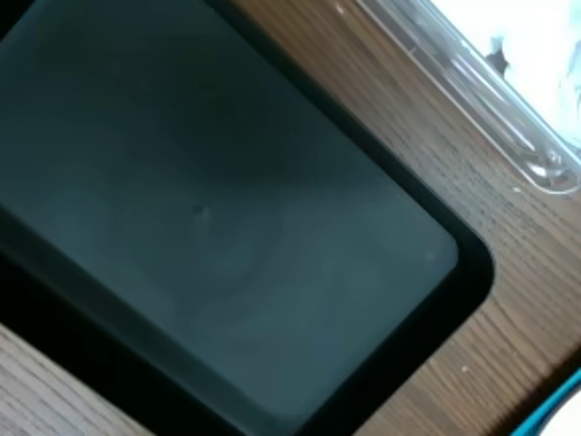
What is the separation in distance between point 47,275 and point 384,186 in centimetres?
18.3

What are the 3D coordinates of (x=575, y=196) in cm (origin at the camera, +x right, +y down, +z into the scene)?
(16.2, -1.3, 35.3)

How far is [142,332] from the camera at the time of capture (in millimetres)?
373

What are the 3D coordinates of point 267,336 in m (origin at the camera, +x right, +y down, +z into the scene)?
(-0.012, 0.066, 0.372)

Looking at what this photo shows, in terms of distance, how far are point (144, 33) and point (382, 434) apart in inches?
10.04

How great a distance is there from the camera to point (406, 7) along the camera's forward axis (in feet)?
1.104

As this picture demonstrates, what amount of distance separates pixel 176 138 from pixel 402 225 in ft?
0.415

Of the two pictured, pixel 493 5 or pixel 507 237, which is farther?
pixel 507 237

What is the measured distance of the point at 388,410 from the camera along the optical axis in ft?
1.246

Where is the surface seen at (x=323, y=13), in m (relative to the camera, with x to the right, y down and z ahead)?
(0.018, -0.104, 0.340)

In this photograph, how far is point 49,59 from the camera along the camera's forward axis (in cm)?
34.8

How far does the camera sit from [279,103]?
0.349 m

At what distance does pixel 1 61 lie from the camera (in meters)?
0.349

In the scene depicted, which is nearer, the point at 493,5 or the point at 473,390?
the point at 493,5

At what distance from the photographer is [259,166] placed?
13.96 inches

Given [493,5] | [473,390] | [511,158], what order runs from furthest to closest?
[473,390]
[511,158]
[493,5]

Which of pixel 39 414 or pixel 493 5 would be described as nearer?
pixel 493 5

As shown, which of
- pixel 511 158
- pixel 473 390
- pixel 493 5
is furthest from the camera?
pixel 473 390

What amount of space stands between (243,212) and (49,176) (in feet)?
0.319

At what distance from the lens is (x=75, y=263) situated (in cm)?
36.8

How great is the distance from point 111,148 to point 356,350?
16.8 centimetres

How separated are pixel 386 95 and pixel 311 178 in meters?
0.059

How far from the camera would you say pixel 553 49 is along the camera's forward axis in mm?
324
